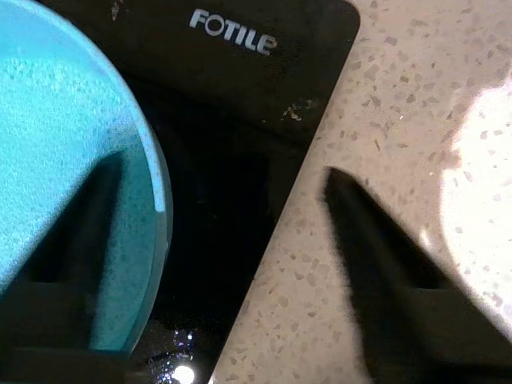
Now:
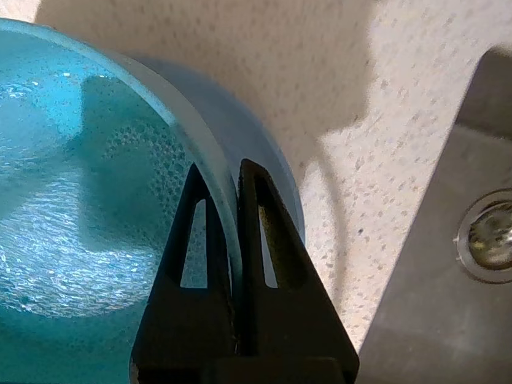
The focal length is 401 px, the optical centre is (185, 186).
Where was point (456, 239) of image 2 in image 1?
out of view
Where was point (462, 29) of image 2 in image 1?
out of view
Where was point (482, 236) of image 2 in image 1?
out of view
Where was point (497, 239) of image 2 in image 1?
out of view
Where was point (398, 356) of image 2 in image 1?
out of view
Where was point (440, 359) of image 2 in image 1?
out of view
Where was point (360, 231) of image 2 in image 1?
out of view
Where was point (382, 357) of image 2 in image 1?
out of view
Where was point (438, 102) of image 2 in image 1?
out of view
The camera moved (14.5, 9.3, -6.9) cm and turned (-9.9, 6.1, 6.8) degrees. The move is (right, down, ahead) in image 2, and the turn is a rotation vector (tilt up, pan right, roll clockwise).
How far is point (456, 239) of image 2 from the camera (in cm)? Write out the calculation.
Match in image 1: out of view, so can't triangulate
Depth by eye ≈ 49.4 cm
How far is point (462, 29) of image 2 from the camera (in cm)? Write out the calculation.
Match in image 1: out of view, so can't triangulate
Depth by eye ≈ 22.9 cm
